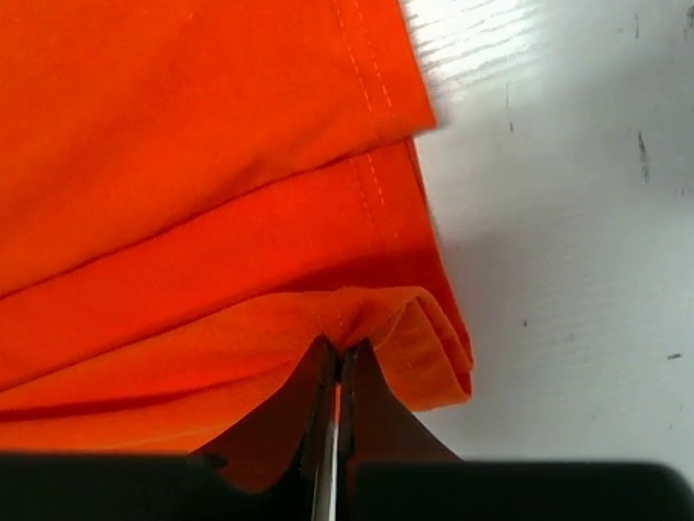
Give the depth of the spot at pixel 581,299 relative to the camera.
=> 19.7 centimeters.
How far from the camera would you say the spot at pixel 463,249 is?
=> 19.9 centimeters.
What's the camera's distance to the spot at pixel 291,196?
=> 20.3 centimeters.
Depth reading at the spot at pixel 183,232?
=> 21.4 centimeters.
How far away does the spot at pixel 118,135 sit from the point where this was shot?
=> 20.3 centimeters.
